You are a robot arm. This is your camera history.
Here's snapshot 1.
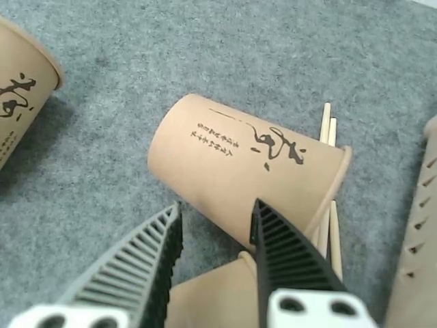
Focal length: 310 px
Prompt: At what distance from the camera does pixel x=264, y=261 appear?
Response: 92 millimeters.

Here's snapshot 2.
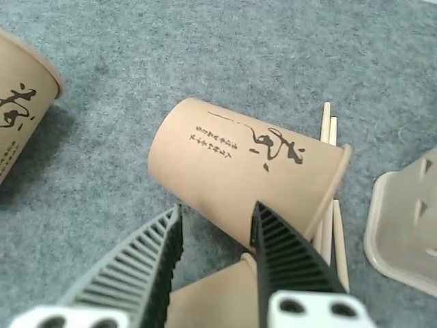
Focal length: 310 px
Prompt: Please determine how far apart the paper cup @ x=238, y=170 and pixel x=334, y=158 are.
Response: 41 millimeters.

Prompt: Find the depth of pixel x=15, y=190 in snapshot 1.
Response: 193 millimeters.

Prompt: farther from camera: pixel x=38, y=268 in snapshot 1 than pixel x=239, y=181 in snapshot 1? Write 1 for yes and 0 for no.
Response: 1

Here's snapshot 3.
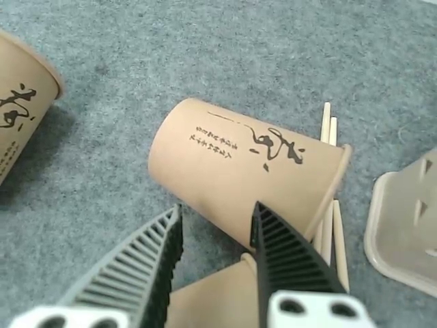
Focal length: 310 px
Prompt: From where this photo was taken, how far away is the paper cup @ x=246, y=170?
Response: 139 millimeters.

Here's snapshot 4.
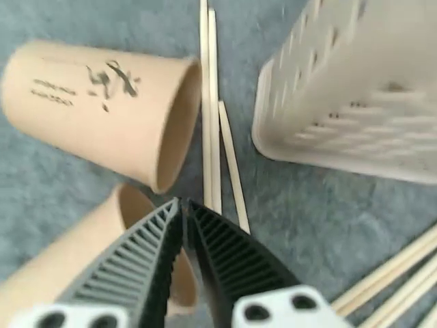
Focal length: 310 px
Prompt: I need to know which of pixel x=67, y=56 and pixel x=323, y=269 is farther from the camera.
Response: Pixel x=323, y=269.

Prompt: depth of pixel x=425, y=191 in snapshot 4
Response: 188 millimeters.

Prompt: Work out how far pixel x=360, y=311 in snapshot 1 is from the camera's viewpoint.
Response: 67 millimeters.

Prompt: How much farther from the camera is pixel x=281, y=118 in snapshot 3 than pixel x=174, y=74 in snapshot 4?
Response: 103 millimeters.

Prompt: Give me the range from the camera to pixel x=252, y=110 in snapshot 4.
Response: 181 millimeters.

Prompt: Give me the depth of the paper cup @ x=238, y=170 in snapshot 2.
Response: 139 millimeters.

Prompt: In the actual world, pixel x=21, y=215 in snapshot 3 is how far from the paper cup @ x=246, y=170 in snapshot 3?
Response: 144 millimeters.

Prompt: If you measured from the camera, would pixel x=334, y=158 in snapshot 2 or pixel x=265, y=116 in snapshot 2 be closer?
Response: Pixel x=334, y=158 in snapshot 2.

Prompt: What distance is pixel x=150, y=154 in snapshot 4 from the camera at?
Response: 124 millimeters.

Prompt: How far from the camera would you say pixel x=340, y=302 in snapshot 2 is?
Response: 69 millimeters.

